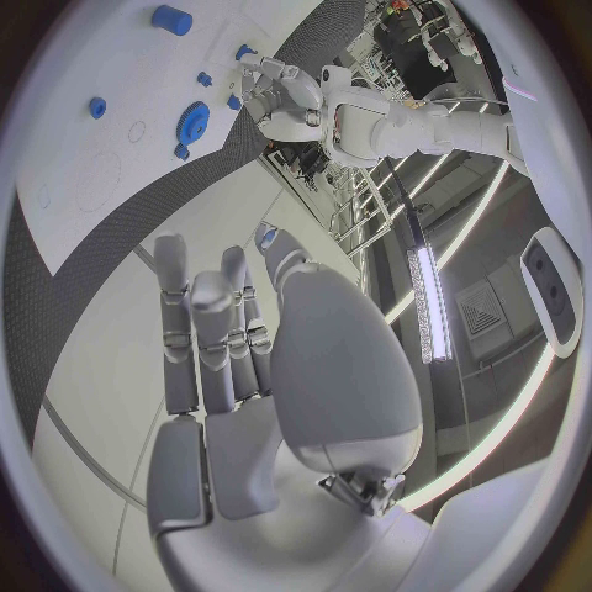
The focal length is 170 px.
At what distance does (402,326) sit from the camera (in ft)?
8.10

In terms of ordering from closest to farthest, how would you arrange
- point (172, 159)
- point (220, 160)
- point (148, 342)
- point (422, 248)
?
point (172, 159), point (220, 160), point (422, 248), point (148, 342)

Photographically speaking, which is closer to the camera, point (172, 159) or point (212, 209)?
point (172, 159)

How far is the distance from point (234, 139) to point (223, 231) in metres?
0.95

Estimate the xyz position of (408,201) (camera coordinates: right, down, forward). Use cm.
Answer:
(54.9, -34.9, 61.2)

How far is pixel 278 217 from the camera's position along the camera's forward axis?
1444mm

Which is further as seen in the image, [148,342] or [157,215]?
[148,342]

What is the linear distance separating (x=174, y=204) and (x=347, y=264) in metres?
1.83

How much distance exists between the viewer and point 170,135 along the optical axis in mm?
170

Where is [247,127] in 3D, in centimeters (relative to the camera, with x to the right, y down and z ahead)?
(-12.3, -39.2, 38.4)

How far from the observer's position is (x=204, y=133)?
0.25 m

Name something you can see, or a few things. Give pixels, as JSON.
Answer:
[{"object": "board", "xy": [74, 137]}]

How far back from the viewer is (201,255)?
116.2 cm

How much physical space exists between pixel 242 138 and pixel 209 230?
0.90 m

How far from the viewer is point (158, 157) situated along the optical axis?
182 mm

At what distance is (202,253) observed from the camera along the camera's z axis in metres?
1.17

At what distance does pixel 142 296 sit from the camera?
92.2cm

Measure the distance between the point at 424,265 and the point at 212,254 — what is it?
134.9 centimetres
